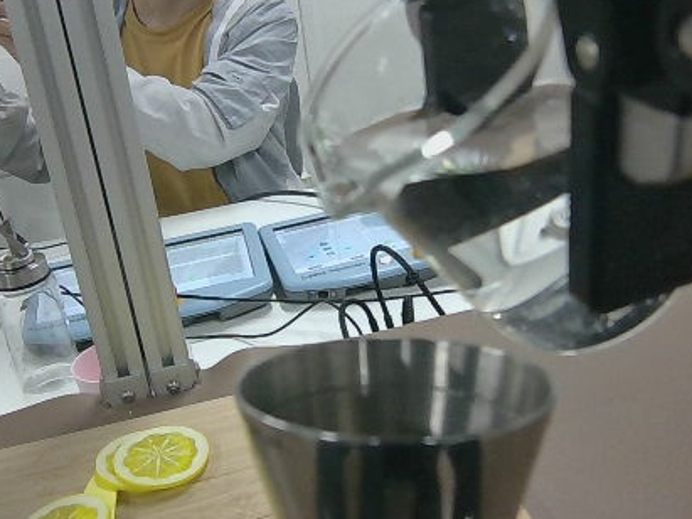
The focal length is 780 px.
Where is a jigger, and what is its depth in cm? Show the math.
Position in the image: (396, 447)
Edge pixels: (266, 490), (522, 490)
Apparent span = 522 - 266 = 256 px
Physical span ≈ 4.2 cm
Depth = focal length · physical span / apparent span = 780 · 4.2 / 256 = 12.8 cm
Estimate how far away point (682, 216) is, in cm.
13.2
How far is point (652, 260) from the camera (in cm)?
13.6
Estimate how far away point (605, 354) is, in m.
0.565
